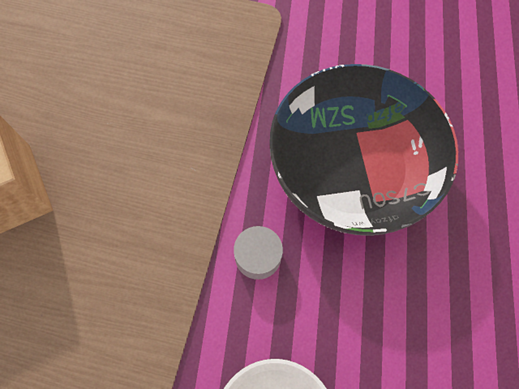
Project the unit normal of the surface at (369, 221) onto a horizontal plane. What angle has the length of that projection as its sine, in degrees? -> 38
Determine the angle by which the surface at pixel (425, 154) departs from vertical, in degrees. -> 46
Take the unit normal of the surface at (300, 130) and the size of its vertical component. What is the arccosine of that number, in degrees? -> 37
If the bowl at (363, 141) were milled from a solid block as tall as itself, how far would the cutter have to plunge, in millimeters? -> 31
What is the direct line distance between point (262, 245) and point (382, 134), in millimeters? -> 112
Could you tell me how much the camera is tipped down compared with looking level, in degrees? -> 69
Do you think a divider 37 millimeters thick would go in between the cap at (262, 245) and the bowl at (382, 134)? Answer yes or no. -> no
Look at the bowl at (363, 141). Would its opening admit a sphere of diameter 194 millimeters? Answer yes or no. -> no
